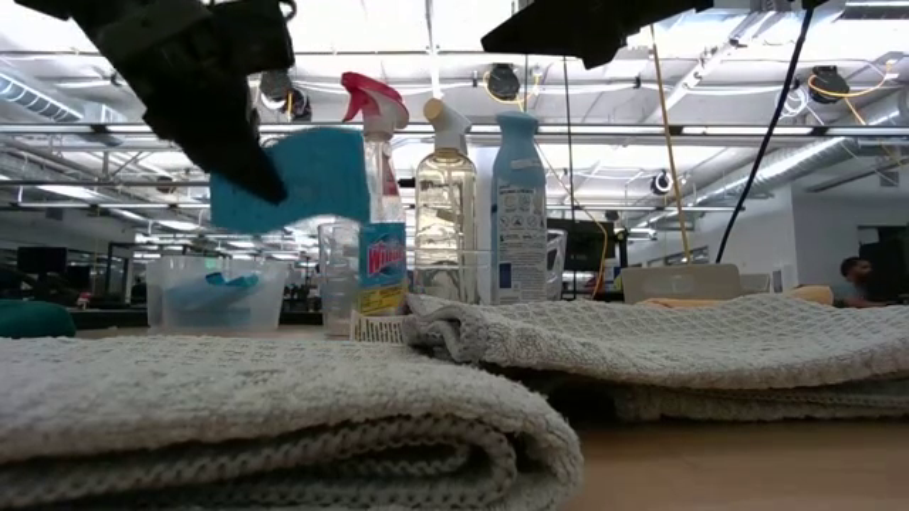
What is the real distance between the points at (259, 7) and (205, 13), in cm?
8.4
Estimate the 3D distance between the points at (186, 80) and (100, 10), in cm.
7.6
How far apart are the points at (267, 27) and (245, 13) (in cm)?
1.6
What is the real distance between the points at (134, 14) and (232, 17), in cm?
8.8
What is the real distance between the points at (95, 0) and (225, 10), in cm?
7.3
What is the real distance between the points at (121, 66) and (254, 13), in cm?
11.3
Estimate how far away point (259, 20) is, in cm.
31.0
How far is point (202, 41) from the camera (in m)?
0.296
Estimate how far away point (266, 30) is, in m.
0.311
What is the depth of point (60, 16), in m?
0.329
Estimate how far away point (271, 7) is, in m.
0.315
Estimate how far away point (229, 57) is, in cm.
32.4
